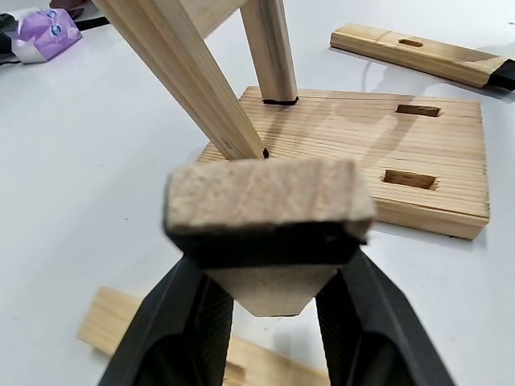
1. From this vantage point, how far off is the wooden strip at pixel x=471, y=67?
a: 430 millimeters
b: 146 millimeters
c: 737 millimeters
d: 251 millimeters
d: 251 millimeters
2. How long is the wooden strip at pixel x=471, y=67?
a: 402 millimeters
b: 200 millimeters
b: 200 millimeters
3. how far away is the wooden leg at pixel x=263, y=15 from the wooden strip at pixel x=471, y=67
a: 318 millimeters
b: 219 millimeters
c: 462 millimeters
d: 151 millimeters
b: 219 millimeters
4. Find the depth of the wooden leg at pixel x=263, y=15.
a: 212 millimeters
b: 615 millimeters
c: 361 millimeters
a: 212 millimeters
